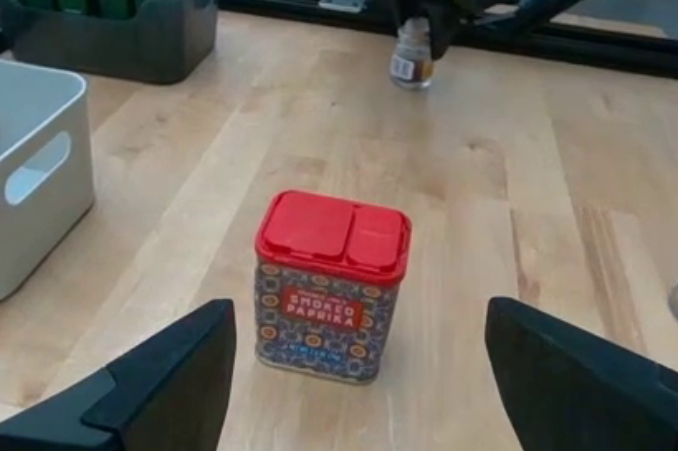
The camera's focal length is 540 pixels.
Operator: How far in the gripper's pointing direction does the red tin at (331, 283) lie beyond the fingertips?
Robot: approximately 11.2 centimeters
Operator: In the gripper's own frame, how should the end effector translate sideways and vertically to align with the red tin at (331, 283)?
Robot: right 0.1 centimeters, down 4.2 centimeters
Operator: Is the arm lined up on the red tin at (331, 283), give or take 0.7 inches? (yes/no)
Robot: no
